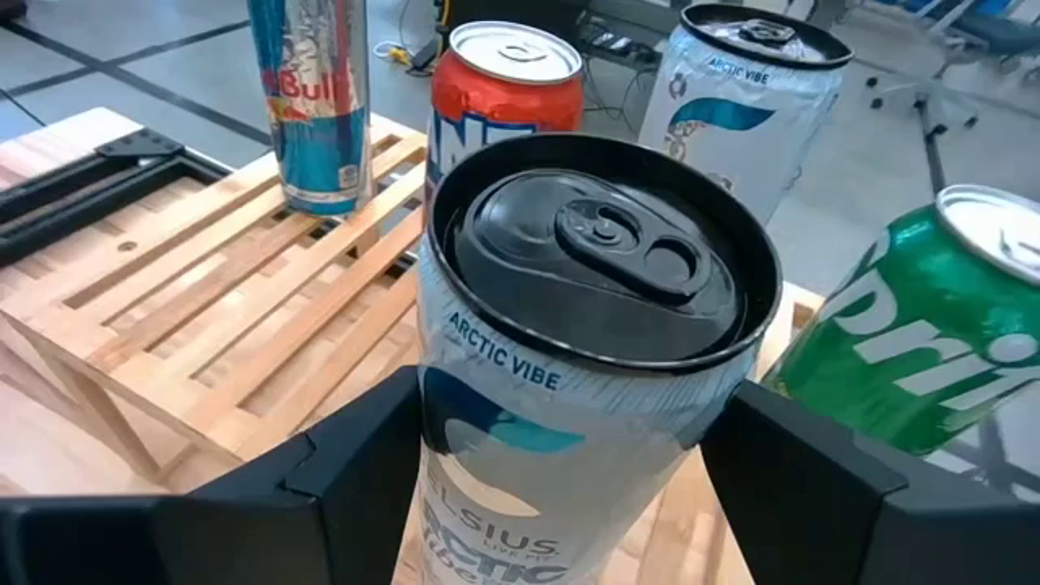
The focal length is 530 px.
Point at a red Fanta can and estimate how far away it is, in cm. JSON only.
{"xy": [507, 80], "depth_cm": 19.1}
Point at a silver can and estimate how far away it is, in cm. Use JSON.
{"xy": [749, 75], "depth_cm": 14.9}
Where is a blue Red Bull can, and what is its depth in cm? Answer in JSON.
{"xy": [309, 31], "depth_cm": 23.3}
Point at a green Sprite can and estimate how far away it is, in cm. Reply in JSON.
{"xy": [912, 355], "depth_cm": 17.2}
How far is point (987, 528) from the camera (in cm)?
4.7
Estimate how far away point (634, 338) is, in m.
0.073
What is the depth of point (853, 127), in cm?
252.7
